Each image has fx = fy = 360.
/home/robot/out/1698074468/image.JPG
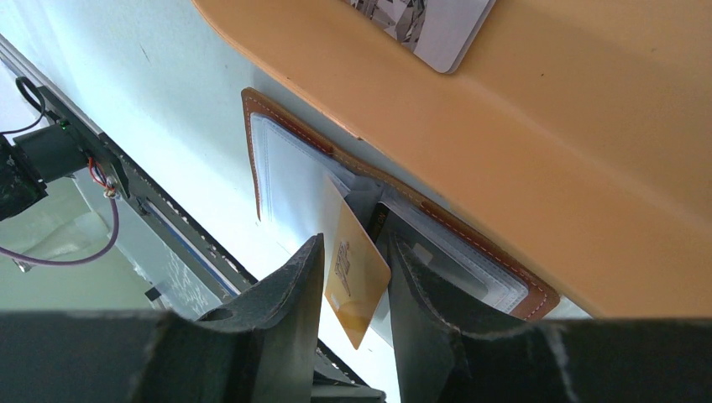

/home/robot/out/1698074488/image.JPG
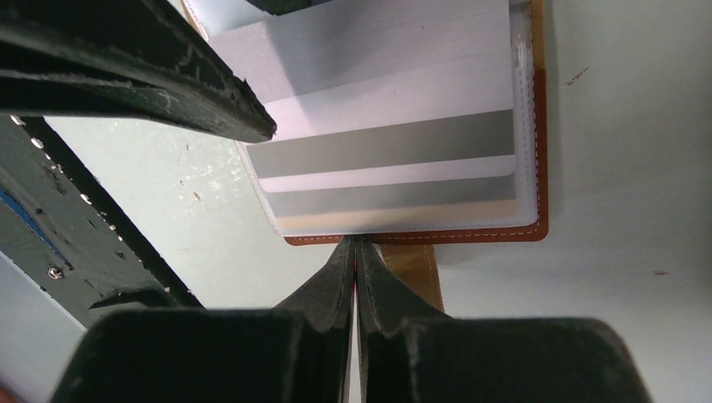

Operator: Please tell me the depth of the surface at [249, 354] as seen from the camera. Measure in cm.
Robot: about 3.1 centimetres
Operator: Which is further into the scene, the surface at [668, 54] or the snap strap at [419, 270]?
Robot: the snap strap at [419, 270]
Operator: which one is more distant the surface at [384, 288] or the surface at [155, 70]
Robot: the surface at [384, 288]
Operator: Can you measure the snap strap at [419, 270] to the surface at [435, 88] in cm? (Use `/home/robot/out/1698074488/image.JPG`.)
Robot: about 7.3 centimetres
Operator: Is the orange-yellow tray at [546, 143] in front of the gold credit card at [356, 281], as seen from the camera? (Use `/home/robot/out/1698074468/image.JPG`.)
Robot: yes
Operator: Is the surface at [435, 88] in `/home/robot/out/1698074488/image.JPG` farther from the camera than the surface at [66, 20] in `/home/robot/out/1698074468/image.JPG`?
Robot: no
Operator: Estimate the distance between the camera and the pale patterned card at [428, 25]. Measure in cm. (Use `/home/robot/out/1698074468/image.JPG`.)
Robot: about 9.5 centimetres
